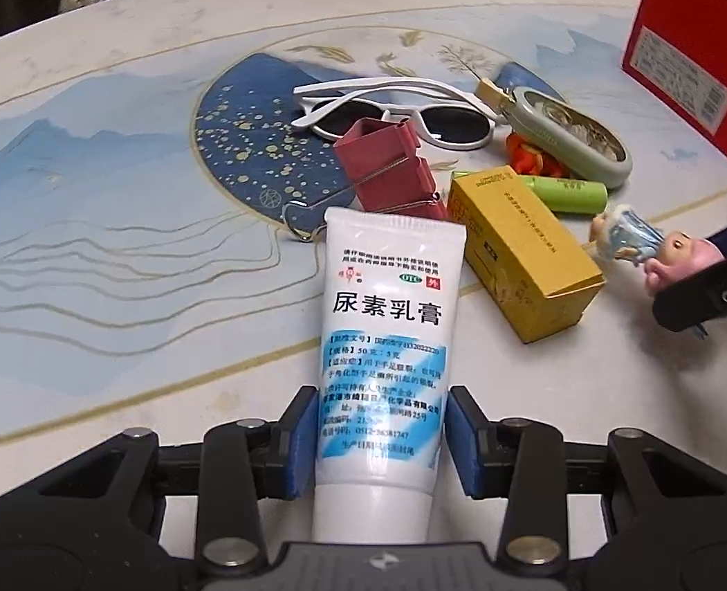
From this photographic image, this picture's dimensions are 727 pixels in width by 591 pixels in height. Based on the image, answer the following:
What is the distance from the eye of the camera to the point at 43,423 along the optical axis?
17.3cm

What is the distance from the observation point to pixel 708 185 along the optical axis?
0.283m

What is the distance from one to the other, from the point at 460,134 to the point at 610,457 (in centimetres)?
23.3

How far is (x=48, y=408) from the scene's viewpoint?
17.7 centimetres

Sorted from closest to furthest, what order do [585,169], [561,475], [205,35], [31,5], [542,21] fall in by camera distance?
[561,475] → [585,169] → [205,35] → [542,21] → [31,5]

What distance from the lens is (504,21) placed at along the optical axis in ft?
1.365

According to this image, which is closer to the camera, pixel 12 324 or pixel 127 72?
pixel 12 324

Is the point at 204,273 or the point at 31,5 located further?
the point at 31,5

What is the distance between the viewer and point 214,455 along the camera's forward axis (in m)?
0.089

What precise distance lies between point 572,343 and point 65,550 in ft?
0.648

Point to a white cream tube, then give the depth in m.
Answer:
(380, 326), 0.151 m

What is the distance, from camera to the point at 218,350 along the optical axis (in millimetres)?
199

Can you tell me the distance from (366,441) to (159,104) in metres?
0.275

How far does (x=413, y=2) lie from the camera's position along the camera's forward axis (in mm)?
428

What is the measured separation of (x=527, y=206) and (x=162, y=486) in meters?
0.176

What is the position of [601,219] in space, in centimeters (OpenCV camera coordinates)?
(10.3, -3.2, 20.7)

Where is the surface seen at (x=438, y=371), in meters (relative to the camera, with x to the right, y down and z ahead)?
(0.022, 0.022, 0.148)

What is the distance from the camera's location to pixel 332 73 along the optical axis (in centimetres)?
33.4
